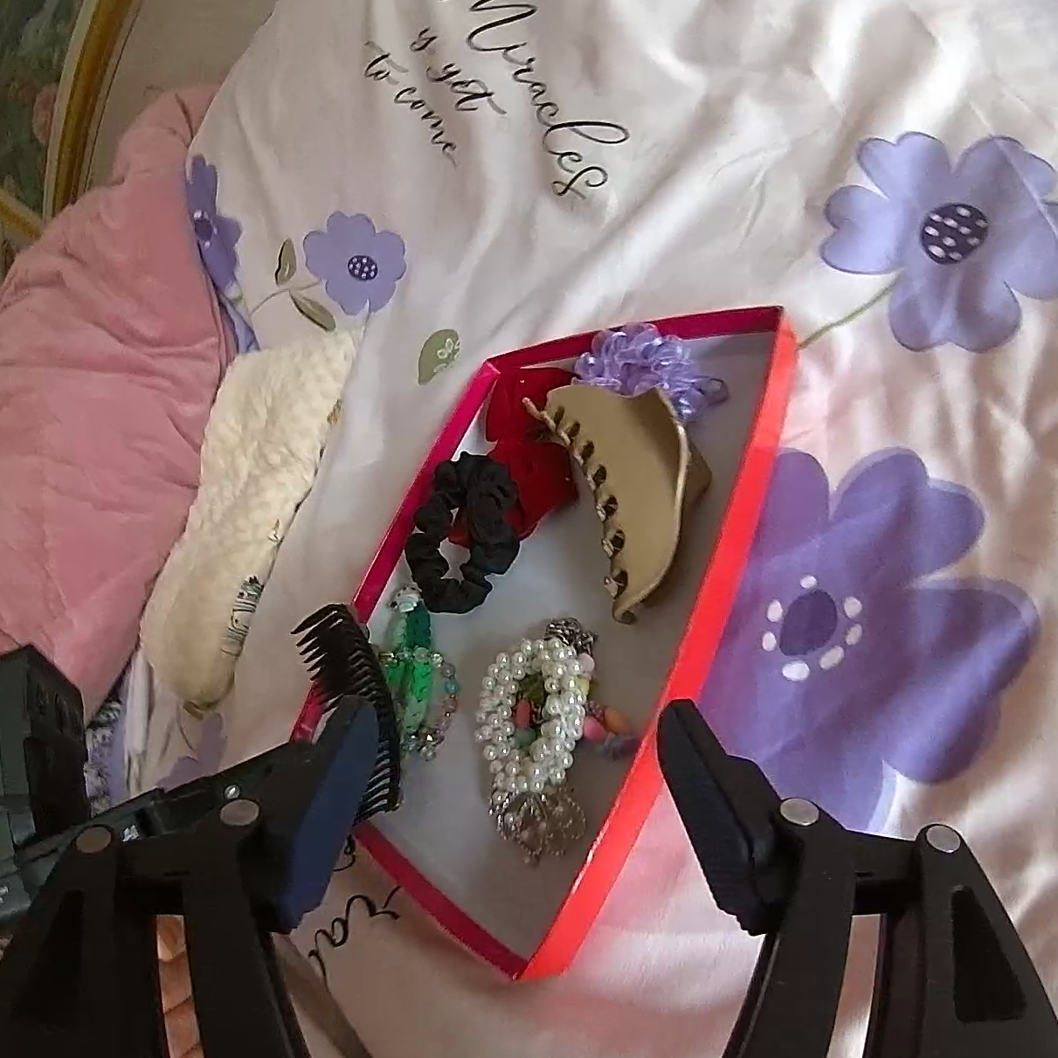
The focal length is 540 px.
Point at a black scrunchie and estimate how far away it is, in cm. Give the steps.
Pixel: (472, 484)
Endpoints: (430, 610), (498, 463)
Size in the image = sqrt((498 - 430)^2 + (610 - 463)^2) = 162 px
Physical size ≈ 8.5 cm
Distance from the camera = focal length * physical size / size in the image = 540 * 8.5 / 162 = 28.3 cm
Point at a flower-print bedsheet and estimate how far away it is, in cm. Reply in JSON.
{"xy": [462, 164], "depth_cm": 37.1}
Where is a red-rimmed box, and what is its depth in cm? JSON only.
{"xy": [501, 918], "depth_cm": 17.8}
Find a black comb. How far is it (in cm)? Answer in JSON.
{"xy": [335, 650], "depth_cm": 28.4}
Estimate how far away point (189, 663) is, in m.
0.439
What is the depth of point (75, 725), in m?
0.197
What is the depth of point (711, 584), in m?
0.170
